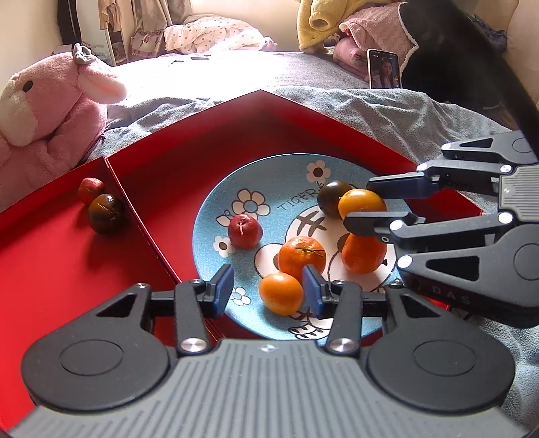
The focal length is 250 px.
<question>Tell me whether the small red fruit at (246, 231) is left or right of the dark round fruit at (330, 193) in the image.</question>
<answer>left</answer>
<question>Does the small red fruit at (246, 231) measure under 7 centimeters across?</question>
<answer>yes</answer>
